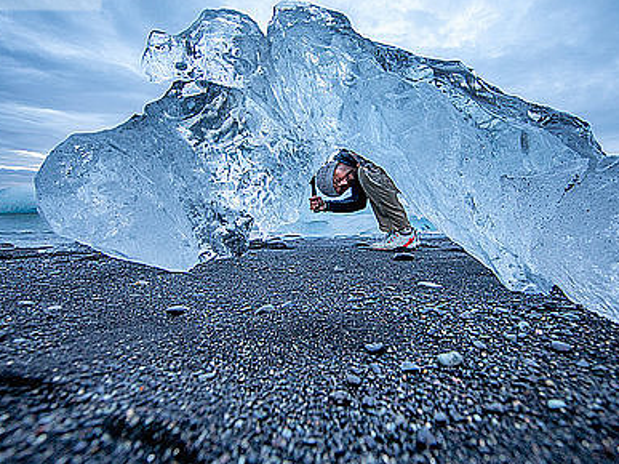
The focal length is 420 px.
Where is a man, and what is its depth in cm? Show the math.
Position in the image: (362, 194)
Edge pixels: (325, 164), (418, 242)
Apparent span = √((418 - 325)² + (242 - 164)²) = 121 px
Physical span ≈ 108.6 cm
Distance from the camera = focal length × physical span / apparent span = 420 × 108.6 / 121 = 377.0 cm
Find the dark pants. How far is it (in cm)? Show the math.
Position in the image: (383, 197)
Edge pixels: (363, 162), (400, 229)
Apparent span = √((400 - 363)² + (229 - 162)²) = 77 px
Physical span ≈ 69.4 cm
Distance from the camera = focal length × physical span / apparent span = 420 × 69.4 / 77 = 378.5 cm
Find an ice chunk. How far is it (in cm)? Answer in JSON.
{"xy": [472, 183], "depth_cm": 248.1}
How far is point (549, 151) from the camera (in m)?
2.417
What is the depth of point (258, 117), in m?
3.198
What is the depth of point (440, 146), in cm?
255.1
